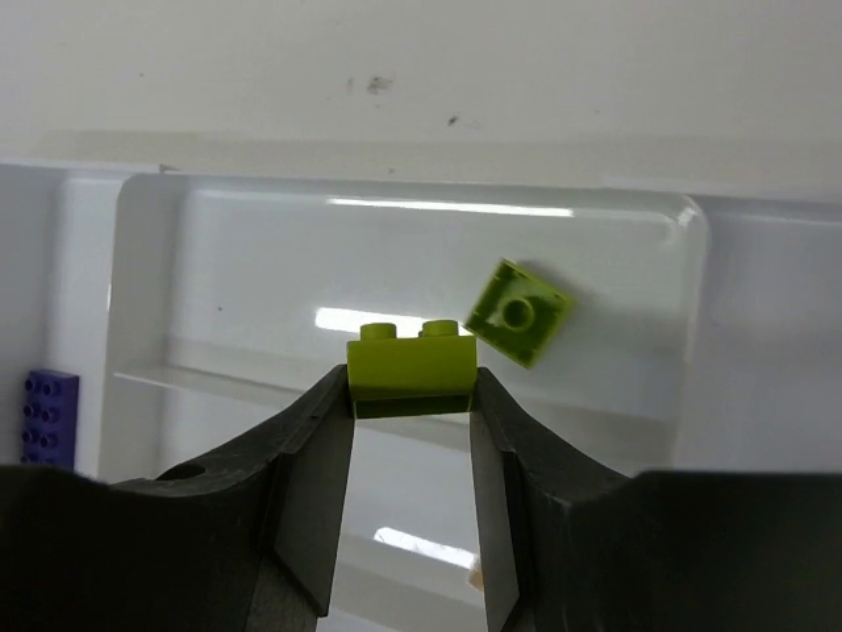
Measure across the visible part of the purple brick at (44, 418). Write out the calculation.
Physical span ≈ 3.2 cm
Edge pixels: (23, 417), (75, 420)
Span in the image = sqrt((75 - 23)^2 + (420 - 417)^2) = 52 px
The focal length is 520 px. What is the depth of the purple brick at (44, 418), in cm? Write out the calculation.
Depth = focal length * physical span / span in the image = 520 * 3.2 / 52 = 32.0 cm
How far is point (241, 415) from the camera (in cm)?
27.3
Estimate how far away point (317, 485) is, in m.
0.10
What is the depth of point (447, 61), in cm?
23.5
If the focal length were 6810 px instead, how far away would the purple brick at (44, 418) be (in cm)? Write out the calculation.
Depth = focal length * physical span / span in the image = 6810 * 3.2 / 52 = 419.1 cm
